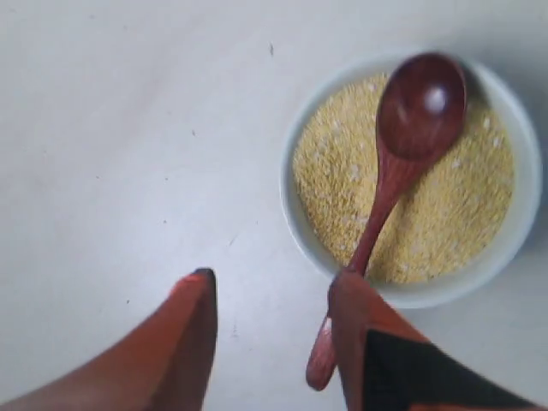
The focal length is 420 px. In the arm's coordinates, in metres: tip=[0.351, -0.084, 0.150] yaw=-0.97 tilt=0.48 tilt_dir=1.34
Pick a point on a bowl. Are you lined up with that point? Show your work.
Bowl: at (455, 284)
Spot straight below the gripper: (347, 241)
Offset right in the picture ≈ 0.055 m
Offset up in the picture ≈ -0.017 m
Picture right, in the arm's axes = (cos(yaw), sin(yaw)) = (cos(-0.97), sin(-0.97)) = (0.565, -0.825)
Picture up, in the arm's axes = (-sin(yaw), cos(yaw)) = (0.825, 0.565)
Move = offset right · picture right + offset up · picture up = 0.055 · (0.565, -0.825) + (-0.017) · (0.825, 0.565) = (0.017, -0.055) m
Target = tip + move = (0.351, -0.084) + (0.017, -0.055) = (0.368, -0.139) m
Length of the move = √(0.017² + (-0.055)²) = 0.058 m
Lined up (within 0.02 m)? 0.058 ≥ 0.02, so no
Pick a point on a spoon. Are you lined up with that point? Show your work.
Spoon: at (421, 111)
Spot straight below the gripper: (347, 241)
Offset right in the picture ≈ 0.039 m
Offset up in the picture ≈ 0.067 m
Picture right, in the arm's axes = (cos(yaw), sin(yaw)) = (cos(-0.97), sin(-0.97)) = (0.565, -0.825)
Picture up, in the arm's axes = (-sin(yaw), cos(yaw)) = (0.825, 0.565)
Move = offset right · picture right + offset up · picture up = 0.039 · (0.565, -0.825) + 0.067 · (0.825, 0.565) = (0.077, 0.006) m
Target = tip + move = (0.351, -0.084) + (0.077, 0.006) = (0.428, -0.078) m
Length of the move = √(0.077² + 0.006²) = 0.077 m
Lined up (within 0.02 m)? 0.077 ≥ 0.02, so no
